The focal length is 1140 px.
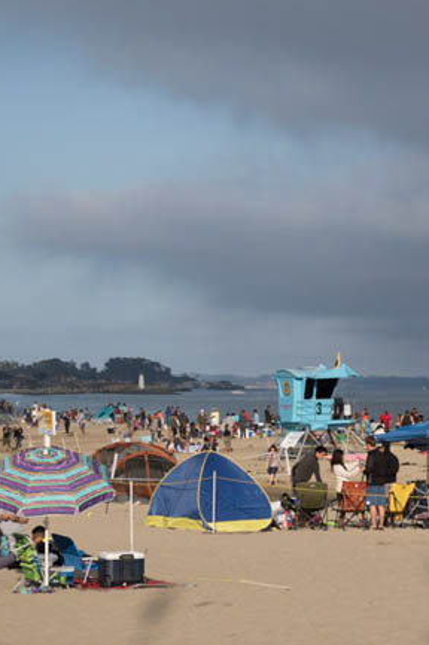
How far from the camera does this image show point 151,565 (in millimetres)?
17595

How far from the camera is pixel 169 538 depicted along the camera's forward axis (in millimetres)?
20971

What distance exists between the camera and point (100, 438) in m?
58.2

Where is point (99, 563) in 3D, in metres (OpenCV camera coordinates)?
(-1.59, 3.31, 15.51)

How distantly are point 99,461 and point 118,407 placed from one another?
125 feet

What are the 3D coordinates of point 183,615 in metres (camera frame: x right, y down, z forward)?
(-0.38, 3.50, 13.36)

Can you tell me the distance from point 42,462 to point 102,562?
5.32 ft

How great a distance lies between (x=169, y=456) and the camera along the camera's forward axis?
31.8 m

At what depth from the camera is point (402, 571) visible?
55.0 feet

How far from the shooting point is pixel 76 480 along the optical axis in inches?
591

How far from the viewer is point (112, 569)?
1534 centimetres

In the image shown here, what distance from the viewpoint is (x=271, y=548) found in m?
19.5

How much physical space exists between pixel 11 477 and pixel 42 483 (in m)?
0.46

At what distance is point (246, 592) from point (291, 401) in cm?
2465

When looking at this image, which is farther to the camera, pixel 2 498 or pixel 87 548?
pixel 87 548

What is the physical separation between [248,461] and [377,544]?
859 inches

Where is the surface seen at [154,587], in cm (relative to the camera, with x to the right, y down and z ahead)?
(-84, 362, 1537)

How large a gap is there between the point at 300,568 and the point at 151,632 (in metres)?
5.12

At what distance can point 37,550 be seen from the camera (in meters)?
16.0
